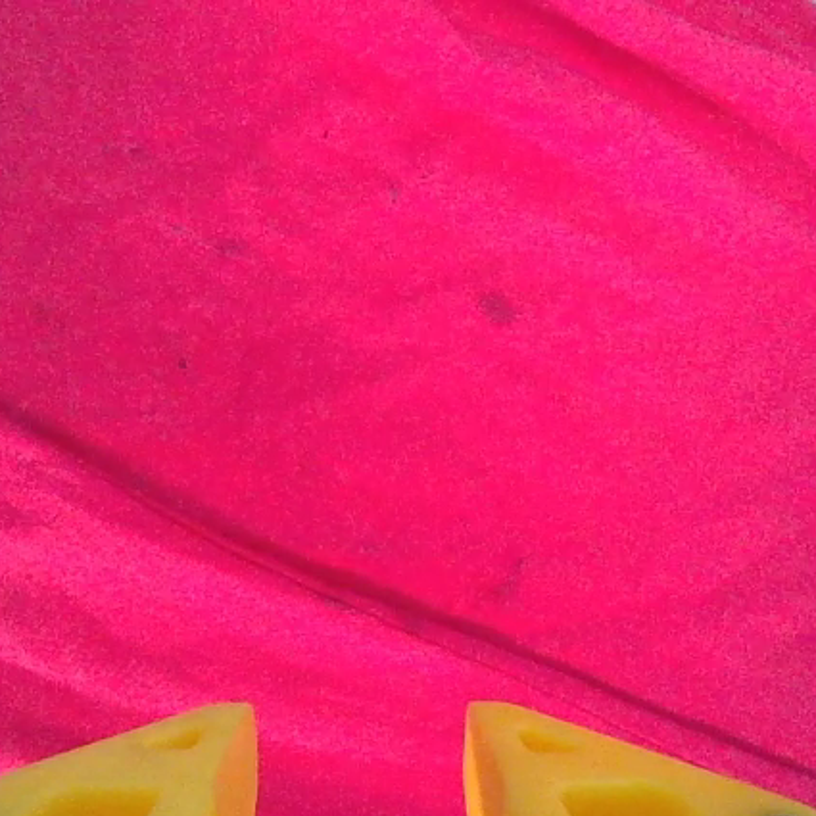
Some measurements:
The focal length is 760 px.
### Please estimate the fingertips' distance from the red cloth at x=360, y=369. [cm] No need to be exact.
12

